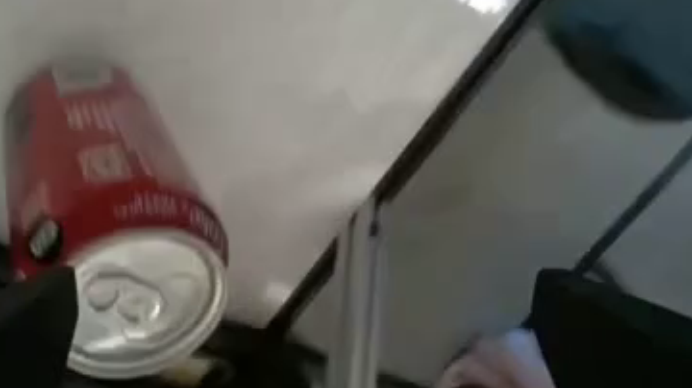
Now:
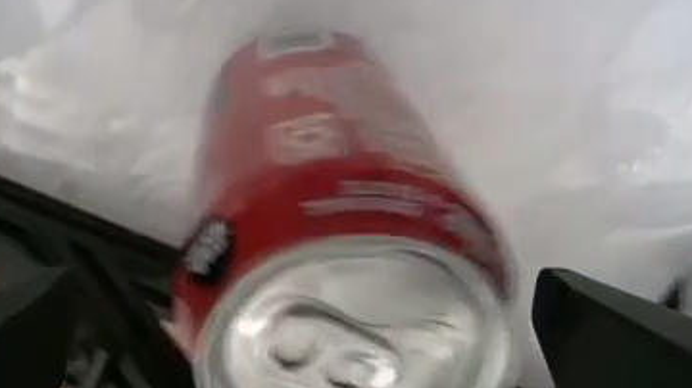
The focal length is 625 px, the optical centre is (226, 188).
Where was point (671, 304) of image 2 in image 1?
[331, 254]
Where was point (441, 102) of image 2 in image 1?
[183, 117]
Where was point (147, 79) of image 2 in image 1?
out of view
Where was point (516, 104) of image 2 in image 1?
[234, 120]
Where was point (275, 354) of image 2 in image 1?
[91, 303]
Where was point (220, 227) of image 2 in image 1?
[51, 224]
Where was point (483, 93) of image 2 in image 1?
[212, 111]
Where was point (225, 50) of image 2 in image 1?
[19, 72]
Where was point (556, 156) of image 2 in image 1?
[260, 156]
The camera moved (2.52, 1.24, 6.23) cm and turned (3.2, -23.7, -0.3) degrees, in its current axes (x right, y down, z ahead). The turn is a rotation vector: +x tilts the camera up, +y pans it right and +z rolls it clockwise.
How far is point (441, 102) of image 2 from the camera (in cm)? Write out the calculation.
Match in image 1: (183, 117)
Lens distortion: small
Corrected for the turn = (183, 117) rotated by (-3.2, 23.7, 0.3) degrees = (450, 150)
Shift in y = 150 - 102 = 48 px
Pixels from centre = 150 - 188 = -38 px
Depth = (focal length · move down - pixels from centre · move ahead) / shift = (625 · 1.24 - (-38) · 6.23) / 48 = (775 - (-236.74)) / 48 = 1011.74 / 48 = 21.1 cm
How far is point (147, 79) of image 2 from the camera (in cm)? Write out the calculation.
Match in image 1: out of view, so can't triangulate
Estimated depth ≈ 21.0 cm
